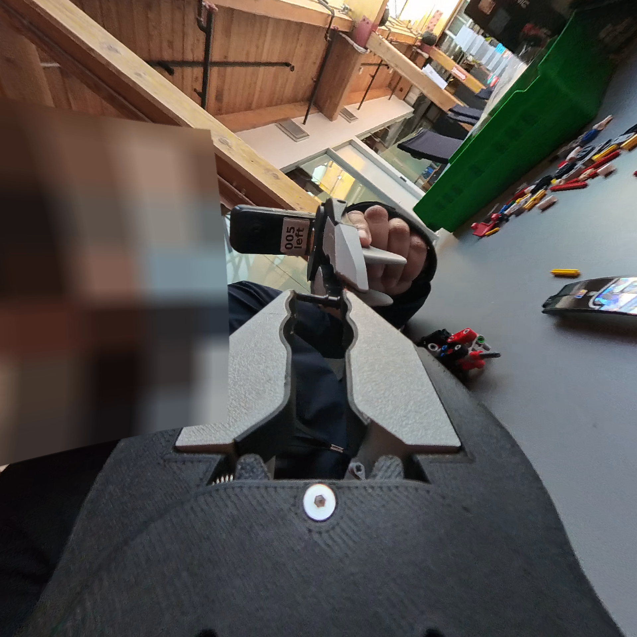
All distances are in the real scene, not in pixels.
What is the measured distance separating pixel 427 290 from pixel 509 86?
0.536m

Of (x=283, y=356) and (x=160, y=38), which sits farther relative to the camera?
(x=160, y=38)

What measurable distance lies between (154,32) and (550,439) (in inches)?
146.46

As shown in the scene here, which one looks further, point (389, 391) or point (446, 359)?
point (446, 359)

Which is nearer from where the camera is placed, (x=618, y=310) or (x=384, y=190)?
(x=618, y=310)

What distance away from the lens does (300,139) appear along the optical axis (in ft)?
14.130

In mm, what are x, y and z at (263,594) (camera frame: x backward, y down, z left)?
(-40, 41, 8)

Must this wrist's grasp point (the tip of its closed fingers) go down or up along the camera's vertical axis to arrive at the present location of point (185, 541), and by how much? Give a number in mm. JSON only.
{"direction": "down", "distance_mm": 51}

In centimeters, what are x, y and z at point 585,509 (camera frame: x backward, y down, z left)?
(-10.6, 7.6, -10.6)

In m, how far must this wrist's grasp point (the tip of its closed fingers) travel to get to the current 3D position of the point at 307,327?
0.315

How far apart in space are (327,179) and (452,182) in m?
4.867

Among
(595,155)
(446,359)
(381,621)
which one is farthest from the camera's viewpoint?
(595,155)

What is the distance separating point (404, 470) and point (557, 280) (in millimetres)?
228

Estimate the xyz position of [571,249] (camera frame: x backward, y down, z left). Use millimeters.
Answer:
(-218, -56, -206)

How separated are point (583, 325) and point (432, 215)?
0.483m

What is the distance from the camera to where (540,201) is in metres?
0.324

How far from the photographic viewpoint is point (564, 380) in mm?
149

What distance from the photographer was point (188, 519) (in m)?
0.047

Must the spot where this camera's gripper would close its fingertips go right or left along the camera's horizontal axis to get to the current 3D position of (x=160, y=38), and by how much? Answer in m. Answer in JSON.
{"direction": "left", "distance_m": 1.430}

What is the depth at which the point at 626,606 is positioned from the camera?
83 mm

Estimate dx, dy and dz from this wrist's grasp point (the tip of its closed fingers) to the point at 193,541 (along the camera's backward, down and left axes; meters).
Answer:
(0.108, 0.051, 0.020)

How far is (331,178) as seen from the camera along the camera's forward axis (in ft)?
15.904

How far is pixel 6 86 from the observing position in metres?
1.456

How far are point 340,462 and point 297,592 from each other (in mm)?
316

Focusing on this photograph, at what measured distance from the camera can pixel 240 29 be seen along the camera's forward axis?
117.86 inches

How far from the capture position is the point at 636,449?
10.5 centimetres

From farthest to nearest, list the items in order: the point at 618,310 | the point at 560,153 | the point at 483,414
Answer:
the point at 560,153 → the point at 618,310 → the point at 483,414
